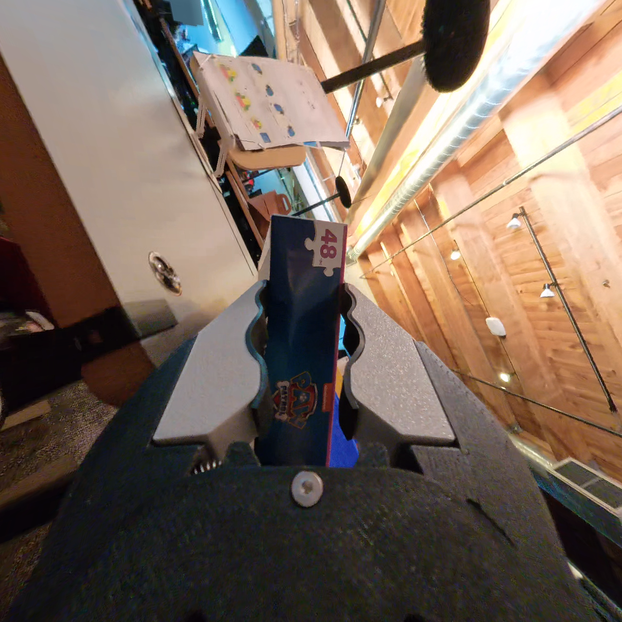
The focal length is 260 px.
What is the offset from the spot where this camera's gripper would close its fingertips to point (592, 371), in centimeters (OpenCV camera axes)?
(315.4, 68.9, 277.6)

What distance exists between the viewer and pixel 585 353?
280.4 centimetres

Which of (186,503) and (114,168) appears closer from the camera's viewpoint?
(186,503)

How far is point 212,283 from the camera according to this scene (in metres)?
0.295

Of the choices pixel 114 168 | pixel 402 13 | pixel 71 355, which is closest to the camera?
pixel 71 355

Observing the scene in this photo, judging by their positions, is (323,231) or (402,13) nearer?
(323,231)

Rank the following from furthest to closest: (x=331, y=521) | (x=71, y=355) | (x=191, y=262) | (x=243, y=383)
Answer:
(x=191, y=262)
(x=71, y=355)
(x=243, y=383)
(x=331, y=521)

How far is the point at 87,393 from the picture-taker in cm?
88.6

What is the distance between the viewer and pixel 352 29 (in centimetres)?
422.9

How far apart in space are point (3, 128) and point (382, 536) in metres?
0.212

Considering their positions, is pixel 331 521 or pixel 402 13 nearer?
pixel 331 521

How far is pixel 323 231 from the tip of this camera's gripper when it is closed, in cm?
3.4

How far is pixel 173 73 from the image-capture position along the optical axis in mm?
1970

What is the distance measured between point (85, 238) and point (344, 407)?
14.2 centimetres

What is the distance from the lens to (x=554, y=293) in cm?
293.0

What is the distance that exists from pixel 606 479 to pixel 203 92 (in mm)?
4403

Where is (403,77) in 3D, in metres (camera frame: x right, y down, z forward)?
(1.230, -3.120, 3.484)

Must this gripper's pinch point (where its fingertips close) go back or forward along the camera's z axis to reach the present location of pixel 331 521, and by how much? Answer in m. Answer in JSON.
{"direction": "back", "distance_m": 0.107}

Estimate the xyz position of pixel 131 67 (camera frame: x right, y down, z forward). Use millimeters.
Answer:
(-271, -367, 393)

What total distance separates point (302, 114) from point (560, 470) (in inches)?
166.62

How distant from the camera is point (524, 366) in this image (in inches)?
135.30

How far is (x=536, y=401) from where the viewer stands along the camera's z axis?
316.4cm

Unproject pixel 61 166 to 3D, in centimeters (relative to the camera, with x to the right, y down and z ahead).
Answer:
(-12.3, -7.1, 12.8)

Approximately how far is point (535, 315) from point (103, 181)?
14.254ft

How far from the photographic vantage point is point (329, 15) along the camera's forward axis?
4.595m

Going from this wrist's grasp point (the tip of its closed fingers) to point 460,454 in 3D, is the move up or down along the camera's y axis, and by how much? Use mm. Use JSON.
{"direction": "down", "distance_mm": 47}

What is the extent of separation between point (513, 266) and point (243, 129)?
3773mm
